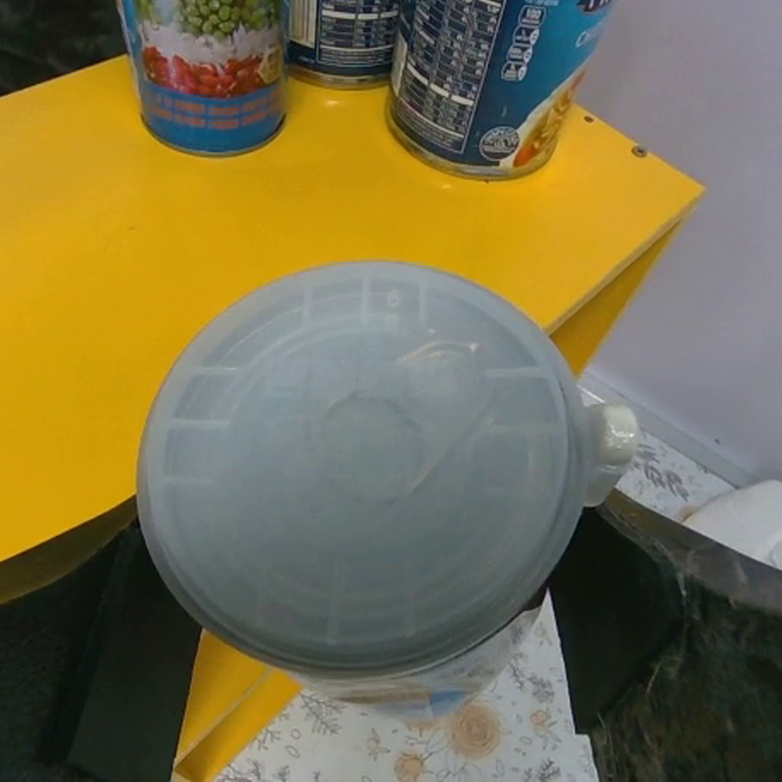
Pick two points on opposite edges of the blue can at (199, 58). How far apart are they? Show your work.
Actual size ≈ 5.9 cm
Endpoints: (130, 58), (283, 58)
Apparent size = 283 − 130 = 153 px
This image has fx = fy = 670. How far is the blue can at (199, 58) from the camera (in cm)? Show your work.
Depth = focal length × actual size ÷ apparent size = 670 × 5.9 ÷ 153 = 25.8 cm
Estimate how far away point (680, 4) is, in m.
0.445
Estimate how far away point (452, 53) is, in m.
0.264
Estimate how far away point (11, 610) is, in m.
0.066
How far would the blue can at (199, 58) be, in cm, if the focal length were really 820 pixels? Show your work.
Depth = focal length × actual size ÷ apparent size = 820 × 5.9 ÷ 153 = 31.6 cm
